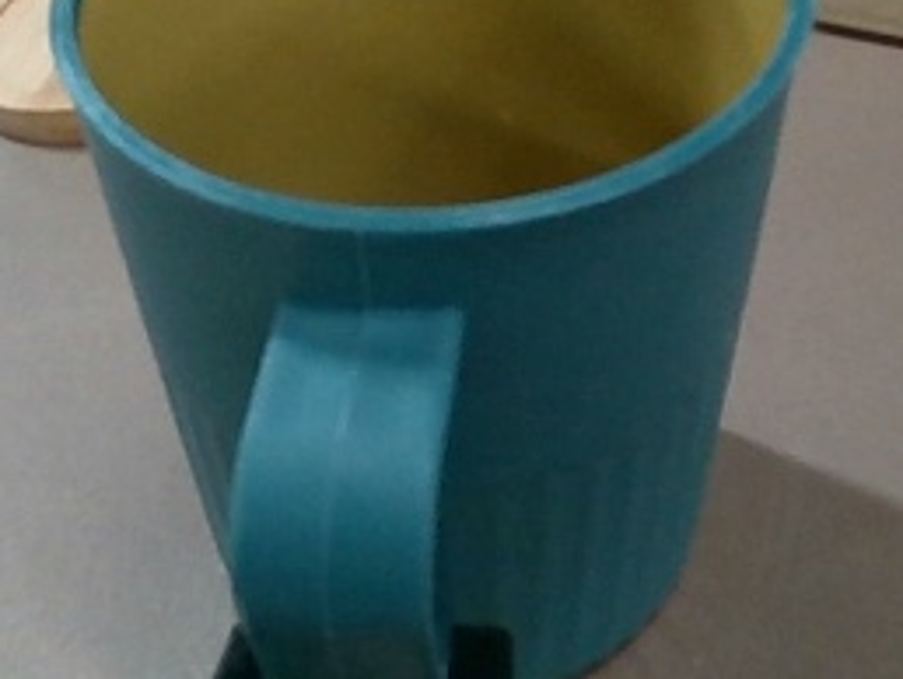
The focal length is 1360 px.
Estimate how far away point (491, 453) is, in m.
0.140
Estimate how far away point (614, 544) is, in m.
0.163
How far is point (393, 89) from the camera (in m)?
0.196
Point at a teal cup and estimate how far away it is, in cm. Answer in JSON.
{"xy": [428, 64], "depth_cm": 19.3}
